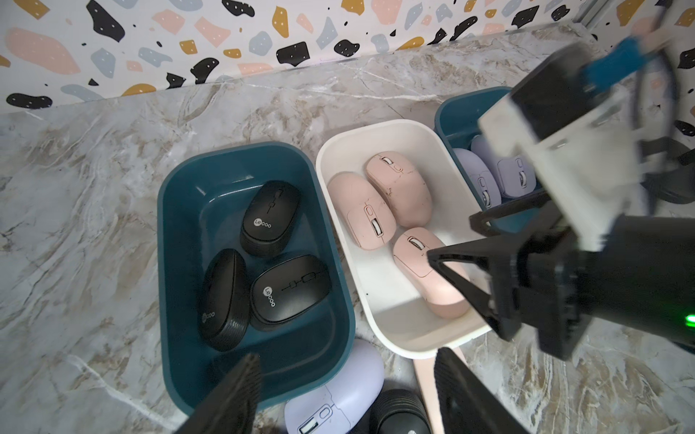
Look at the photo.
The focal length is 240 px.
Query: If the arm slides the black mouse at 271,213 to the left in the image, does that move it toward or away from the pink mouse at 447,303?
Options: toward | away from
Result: away from
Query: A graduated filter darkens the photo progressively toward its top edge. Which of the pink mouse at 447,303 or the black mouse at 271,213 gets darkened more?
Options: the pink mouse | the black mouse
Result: the black mouse
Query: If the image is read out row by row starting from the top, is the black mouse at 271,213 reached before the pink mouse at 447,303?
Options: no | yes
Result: yes
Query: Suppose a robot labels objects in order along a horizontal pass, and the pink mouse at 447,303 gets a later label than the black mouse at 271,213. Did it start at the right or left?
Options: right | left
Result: left
